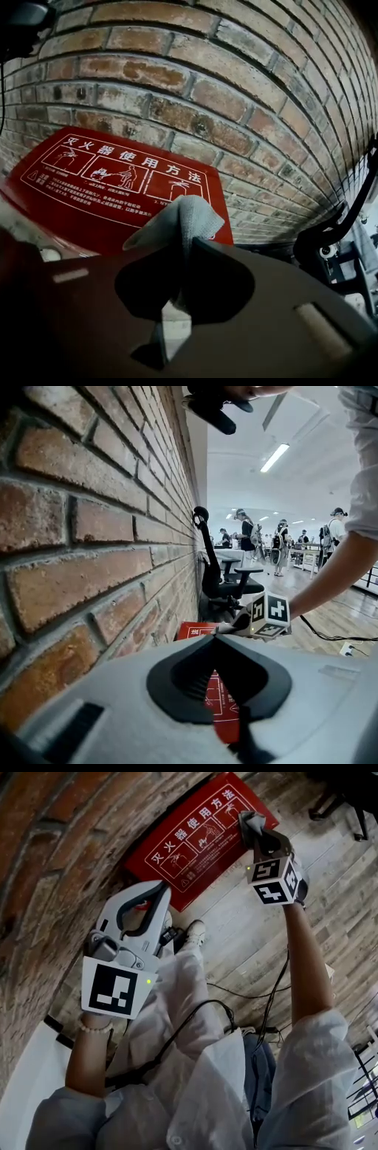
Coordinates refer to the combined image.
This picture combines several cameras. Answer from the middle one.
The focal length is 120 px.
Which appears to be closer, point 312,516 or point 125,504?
point 125,504

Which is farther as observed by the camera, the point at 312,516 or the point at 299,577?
the point at 312,516

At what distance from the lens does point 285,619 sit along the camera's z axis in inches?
7.19

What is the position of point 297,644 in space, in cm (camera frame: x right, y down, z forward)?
(95.5, 64.3, 70.1)

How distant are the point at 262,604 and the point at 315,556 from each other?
425.2 cm

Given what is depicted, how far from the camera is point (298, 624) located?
920 millimetres

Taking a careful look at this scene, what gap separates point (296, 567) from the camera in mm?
3603

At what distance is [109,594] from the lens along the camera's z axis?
14.4cm

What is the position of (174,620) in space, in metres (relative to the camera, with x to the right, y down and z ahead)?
(-0.056, 0.163, 0.416)

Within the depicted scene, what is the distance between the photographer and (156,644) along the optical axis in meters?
0.256

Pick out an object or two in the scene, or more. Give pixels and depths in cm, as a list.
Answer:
- box [194,632]: 37.6 cm

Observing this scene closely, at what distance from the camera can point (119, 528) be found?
164 mm

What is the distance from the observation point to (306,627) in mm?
829

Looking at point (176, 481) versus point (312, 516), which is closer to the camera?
point (176, 481)

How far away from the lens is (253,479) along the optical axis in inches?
105.06

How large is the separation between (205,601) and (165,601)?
147.0 centimetres

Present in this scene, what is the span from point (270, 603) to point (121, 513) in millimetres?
312

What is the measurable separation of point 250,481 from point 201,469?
3.245 m
